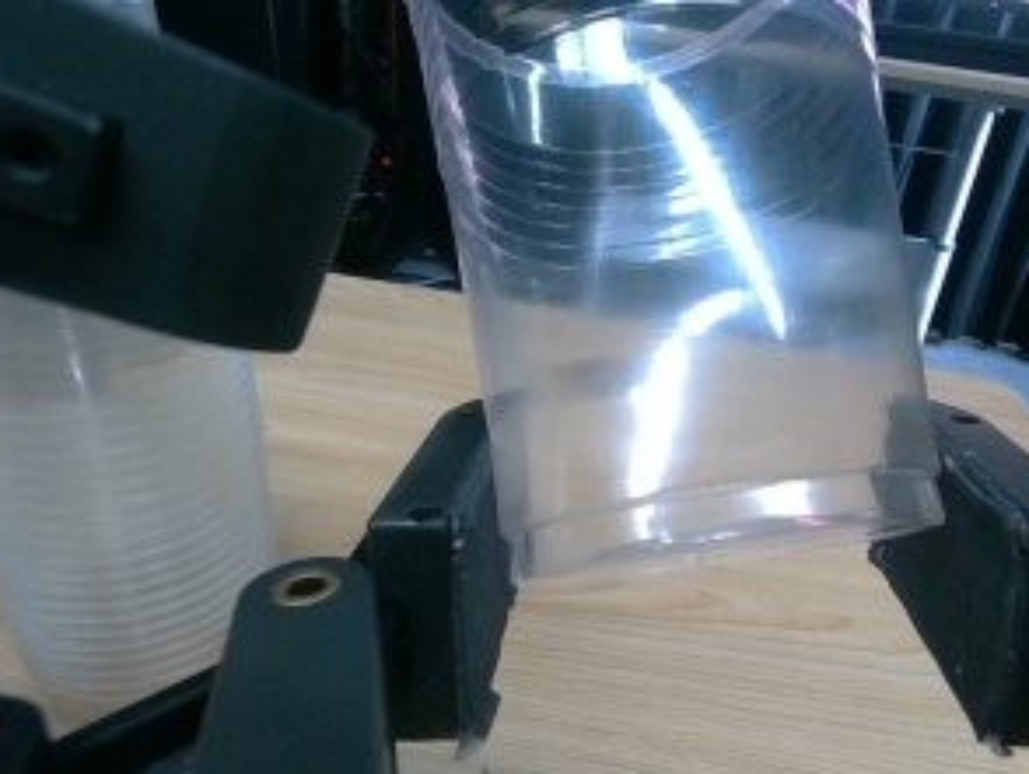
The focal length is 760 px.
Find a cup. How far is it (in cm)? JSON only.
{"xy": [677, 299], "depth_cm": 7.5}
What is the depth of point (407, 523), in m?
0.07
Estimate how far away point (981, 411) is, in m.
0.44
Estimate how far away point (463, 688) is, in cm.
7.8
